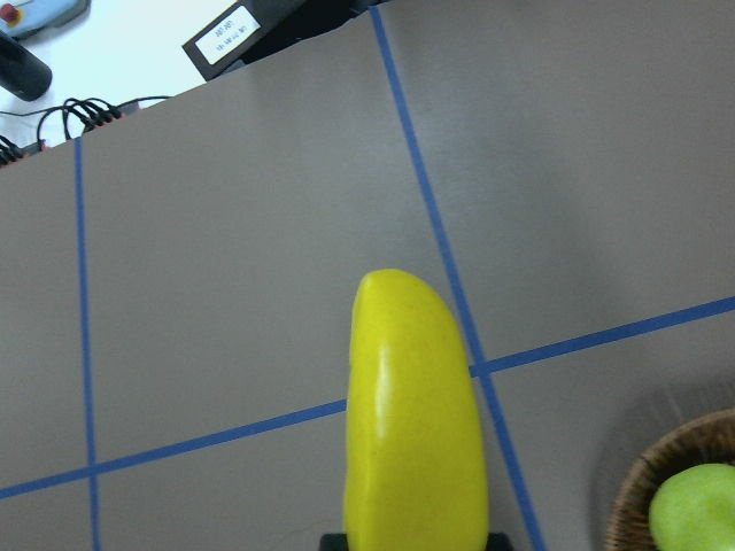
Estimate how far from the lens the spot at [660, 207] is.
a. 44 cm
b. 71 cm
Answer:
a. 44 cm
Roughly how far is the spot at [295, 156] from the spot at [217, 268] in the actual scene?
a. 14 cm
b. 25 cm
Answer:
a. 14 cm
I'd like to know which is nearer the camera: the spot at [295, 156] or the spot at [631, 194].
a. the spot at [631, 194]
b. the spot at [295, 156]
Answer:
a. the spot at [631, 194]
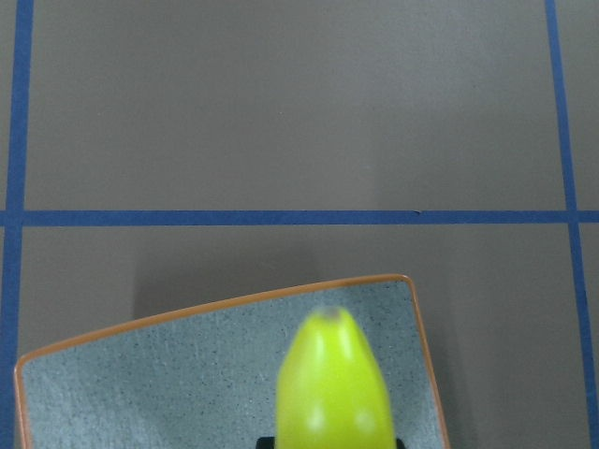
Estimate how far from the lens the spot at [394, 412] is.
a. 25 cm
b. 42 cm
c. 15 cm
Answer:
a. 25 cm
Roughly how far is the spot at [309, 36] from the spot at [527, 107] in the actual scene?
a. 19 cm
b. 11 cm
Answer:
a. 19 cm
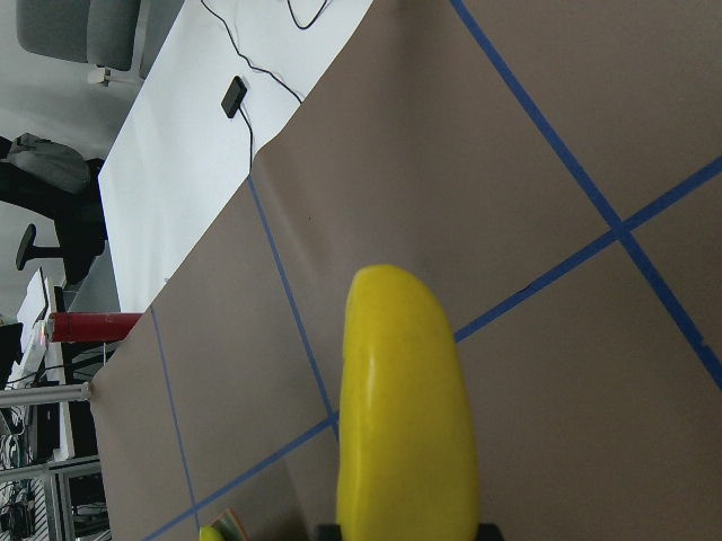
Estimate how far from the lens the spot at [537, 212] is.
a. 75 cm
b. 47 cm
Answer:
b. 47 cm
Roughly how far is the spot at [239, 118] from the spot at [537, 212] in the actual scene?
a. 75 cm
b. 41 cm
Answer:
a. 75 cm
